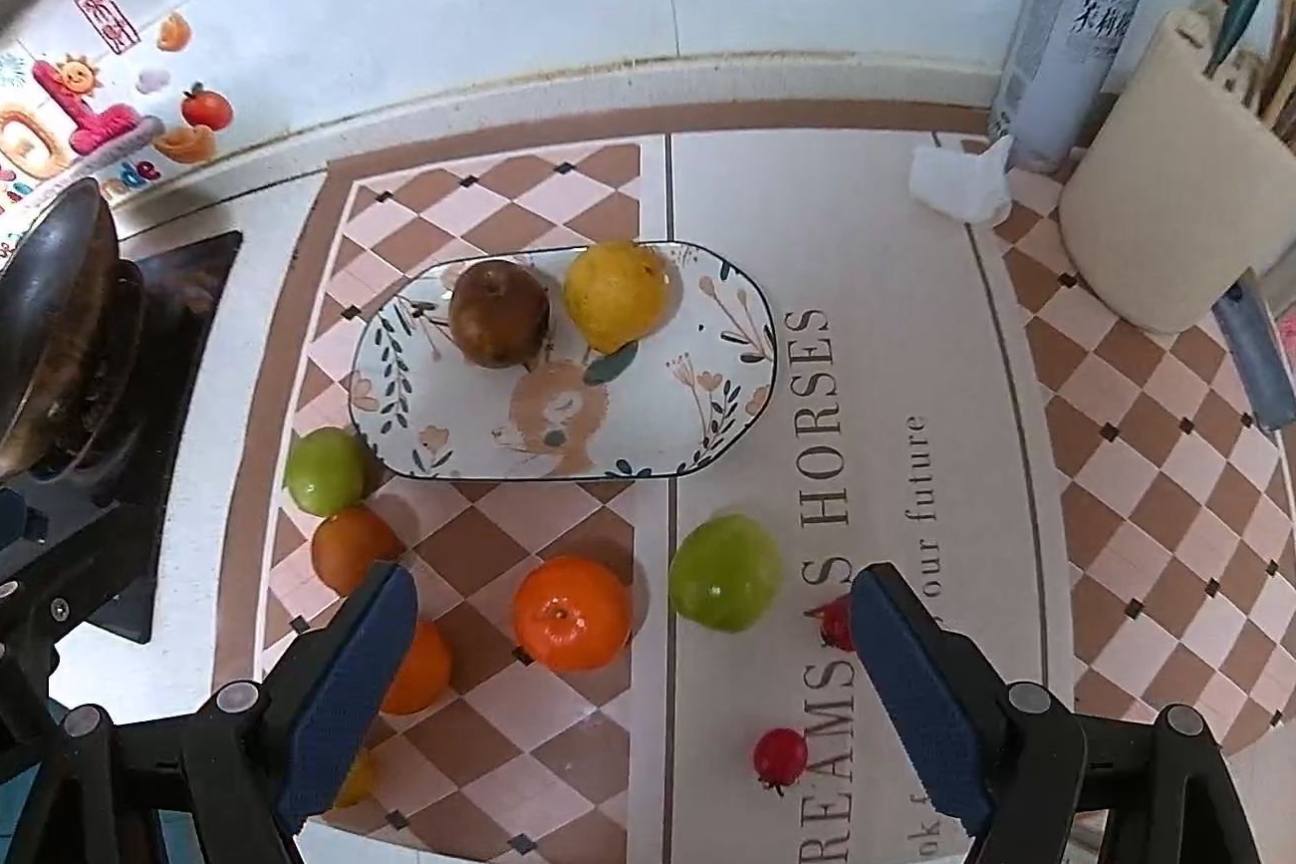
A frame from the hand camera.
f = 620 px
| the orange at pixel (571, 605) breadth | 6.0cm |
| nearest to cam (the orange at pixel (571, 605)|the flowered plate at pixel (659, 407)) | The orange |
